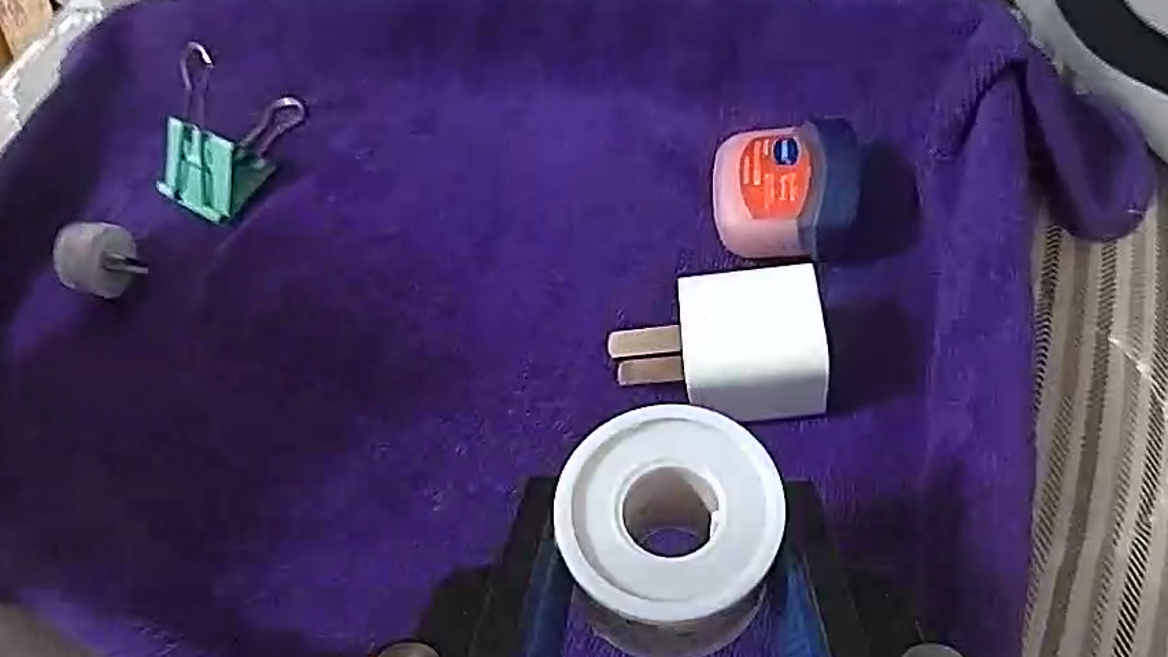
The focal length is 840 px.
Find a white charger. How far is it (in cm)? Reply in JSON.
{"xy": [747, 343], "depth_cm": 16.1}
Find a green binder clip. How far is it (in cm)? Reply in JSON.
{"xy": [214, 177], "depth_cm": 23.4}
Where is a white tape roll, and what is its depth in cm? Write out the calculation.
Position in the image: (671, 510)
Opposite edges: (557, 491), (771, 569)
Size in pixels = √((771 − 557)² + (569 − 491)²) = 228 px
Physical size ≈ 2.7 cm
Depth = focal length × physical size ÷ size in pixels = 840 × 2.7 ÷ 228 = 9.9 cm
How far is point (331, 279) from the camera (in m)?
0.218
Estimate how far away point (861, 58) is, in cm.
21.1
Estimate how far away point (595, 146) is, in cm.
23.3
